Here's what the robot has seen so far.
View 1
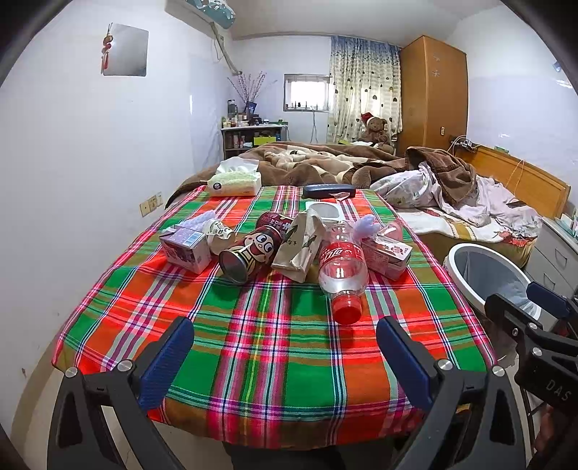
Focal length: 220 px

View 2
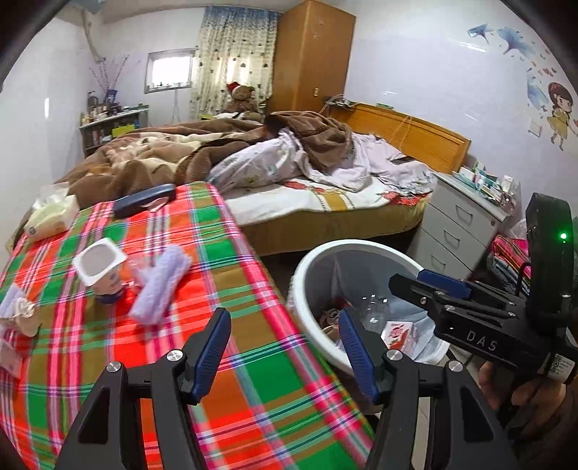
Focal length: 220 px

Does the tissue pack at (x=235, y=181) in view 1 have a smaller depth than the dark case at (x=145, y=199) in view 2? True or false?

False

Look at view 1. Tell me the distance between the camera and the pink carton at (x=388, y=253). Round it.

28 cm

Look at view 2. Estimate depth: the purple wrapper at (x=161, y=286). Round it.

22 cm

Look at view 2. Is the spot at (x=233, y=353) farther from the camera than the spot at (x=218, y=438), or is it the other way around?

The spot at (x=233, y=353)

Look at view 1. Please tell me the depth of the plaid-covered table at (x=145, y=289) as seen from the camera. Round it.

27 cm

